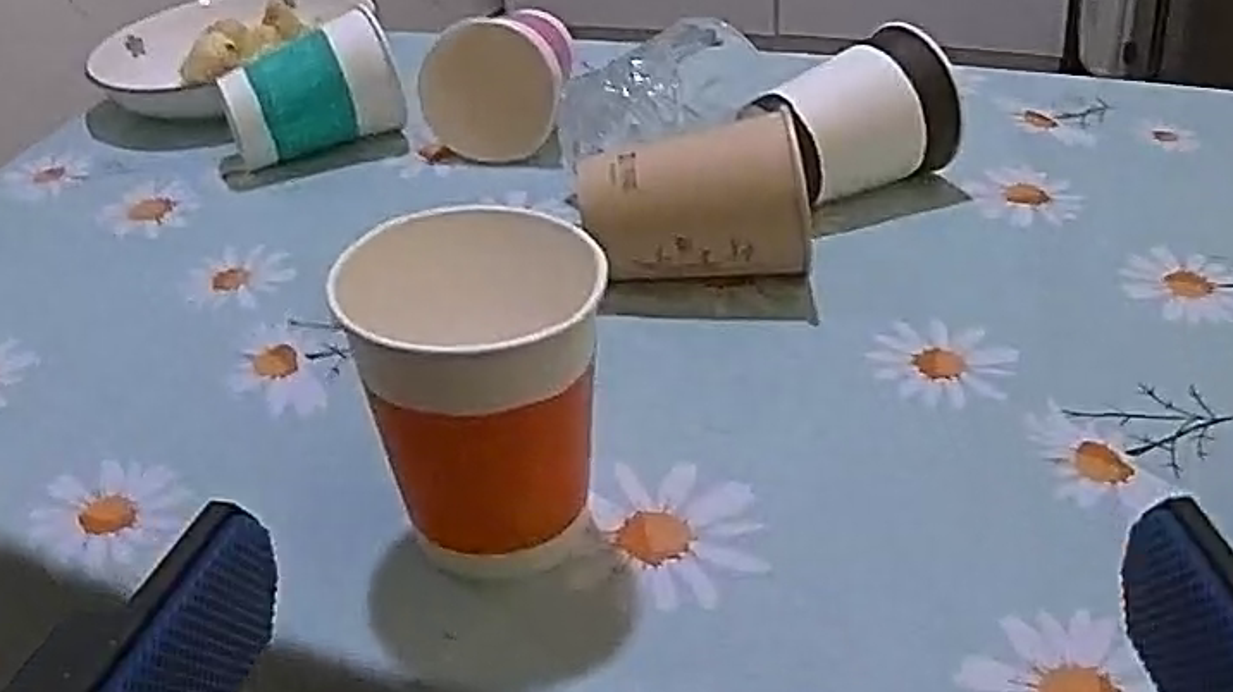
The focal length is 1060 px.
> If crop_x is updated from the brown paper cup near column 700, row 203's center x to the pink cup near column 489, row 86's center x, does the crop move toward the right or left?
left
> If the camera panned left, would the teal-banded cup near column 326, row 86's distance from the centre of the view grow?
no
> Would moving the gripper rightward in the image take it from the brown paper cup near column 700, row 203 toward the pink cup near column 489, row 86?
no
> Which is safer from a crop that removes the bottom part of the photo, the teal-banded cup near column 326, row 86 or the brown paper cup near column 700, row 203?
the teal-banded cup
